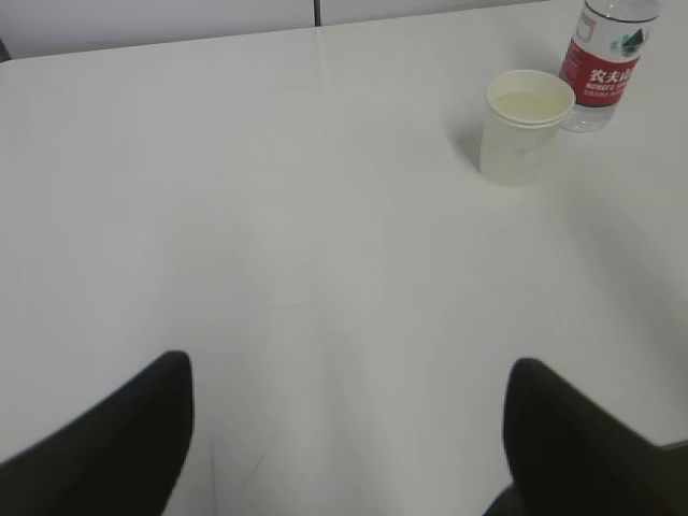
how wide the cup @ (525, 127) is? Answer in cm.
5.7 centimeters

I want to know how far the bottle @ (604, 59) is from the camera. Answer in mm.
451 millimeters

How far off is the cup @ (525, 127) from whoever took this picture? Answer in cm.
41.2 centimeters

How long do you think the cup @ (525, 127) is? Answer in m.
0.096 meters

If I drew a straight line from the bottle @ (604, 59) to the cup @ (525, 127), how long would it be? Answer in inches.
4.3 inches

